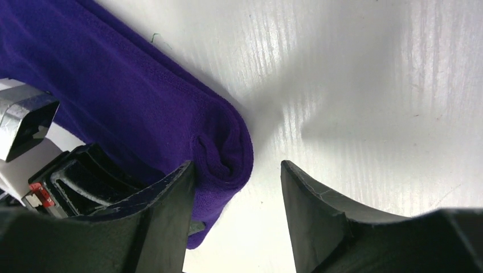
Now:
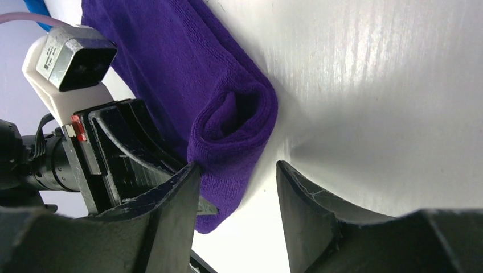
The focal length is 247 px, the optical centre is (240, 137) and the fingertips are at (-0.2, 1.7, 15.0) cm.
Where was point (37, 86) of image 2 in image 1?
out of view
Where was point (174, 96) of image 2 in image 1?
[132, 130]
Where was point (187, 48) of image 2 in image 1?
[140, 85]
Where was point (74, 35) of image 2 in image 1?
[13, 99]
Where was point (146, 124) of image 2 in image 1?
[109, 164]
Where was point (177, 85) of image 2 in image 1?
[134, 119]
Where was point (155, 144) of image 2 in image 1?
[125, 184]
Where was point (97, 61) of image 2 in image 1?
[41, 119]
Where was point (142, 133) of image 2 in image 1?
[109, 175]
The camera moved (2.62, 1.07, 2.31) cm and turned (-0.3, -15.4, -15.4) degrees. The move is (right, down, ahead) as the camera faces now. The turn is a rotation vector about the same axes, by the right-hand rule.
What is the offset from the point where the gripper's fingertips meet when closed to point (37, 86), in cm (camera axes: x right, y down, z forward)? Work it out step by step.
Same point in image 1: out of view, so can't triangulate
Depth ≈ 17.9 cm
Right of the camera = (x - centre x) · depth / focal length = (37 - 240) · 17.9 / 247 = -14.7 cm
Down from the camera = (y - centre y) · depth / focal length = (86 - 137) · 17.9 / 247 = -3.7 cm
Offset = (right, down, depth) - fingertips = (-14.7, -3.7, 17.9) - (-0.2, 1.7, 15.0) = (-14.5, -5.4, 2.9) cm
Between the fingers? no
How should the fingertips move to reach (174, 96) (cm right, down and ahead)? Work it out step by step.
Same point in image 1: (132, 130)
Lens distortion: small
Corrected for the turn = (132, 130) rotated by (0.3, 15.4, 15.4) degrees = (209, 111)
Disparity in x = 209 - 174 = 35 px
Pixels from centre = 209 - 240 = -31 px
Depth = (focal length · move right - pixels from centre · move ahead) / disparity = (247 · 2.62 - (-31) · 2.31) / 35 = (647.14 - (-71.61)) / 35 = 718.75 / 35 = 20.5 cm
Right of the camera = (x - centre x) · depth / focal length = (174 - 240) · 20.5 / 247 = -5.5 cm
Down from the camera = (y - centre y) · depth / focal length = (96 - 137) · 20.5 / 247 = -3.4 cm
Offset = (right, down, depth) - fingertips = (-5.5, -3.4, 20.5) - (-0.2, 1.7, 15.0) = (-5.3, -5.1, 5.5) cm
Between the fingers? no
